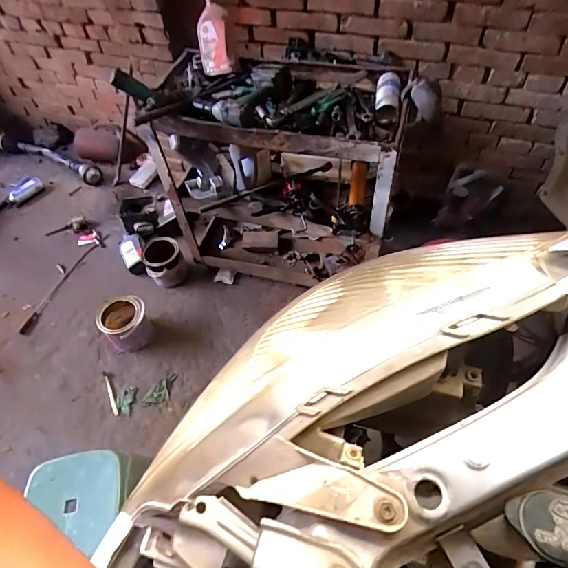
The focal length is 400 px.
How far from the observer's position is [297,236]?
1732 mm

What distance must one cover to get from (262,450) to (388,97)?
3.469 ft

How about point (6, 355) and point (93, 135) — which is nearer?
point (6, 355)

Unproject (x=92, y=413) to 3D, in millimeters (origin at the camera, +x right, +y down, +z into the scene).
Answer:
(-675, 457, 1418)

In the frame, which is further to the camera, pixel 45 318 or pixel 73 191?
pixel 73 191

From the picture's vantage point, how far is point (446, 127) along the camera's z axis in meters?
1.549

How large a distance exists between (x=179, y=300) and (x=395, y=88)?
1.166 metres

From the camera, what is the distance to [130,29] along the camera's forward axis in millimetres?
1639

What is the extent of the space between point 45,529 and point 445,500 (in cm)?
29.1

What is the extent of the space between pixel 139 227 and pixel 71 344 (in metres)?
0.603

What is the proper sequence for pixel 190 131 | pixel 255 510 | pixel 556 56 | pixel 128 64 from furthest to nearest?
pixel 128 64 → pixel 556 56 → pixel 190 131 → pixel 255 510

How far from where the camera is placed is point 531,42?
1.251 metres

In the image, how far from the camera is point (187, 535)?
38.6 cm

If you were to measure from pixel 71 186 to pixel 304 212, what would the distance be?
57.66 inches

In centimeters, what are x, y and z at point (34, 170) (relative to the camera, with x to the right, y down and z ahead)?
(-135.4, -61.8, 218.6)

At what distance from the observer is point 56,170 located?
7.084 feet

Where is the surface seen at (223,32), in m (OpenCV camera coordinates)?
(-0.164, -0.676, 1.081)

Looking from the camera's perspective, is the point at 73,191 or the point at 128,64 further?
the point at 73,191

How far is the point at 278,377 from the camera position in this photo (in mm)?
335

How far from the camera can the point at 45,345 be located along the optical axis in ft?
5.285

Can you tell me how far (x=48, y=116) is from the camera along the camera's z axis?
218.1 centimetres

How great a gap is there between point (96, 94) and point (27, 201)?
0.651m

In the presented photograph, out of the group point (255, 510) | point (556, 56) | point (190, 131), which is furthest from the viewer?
point (556, 56)
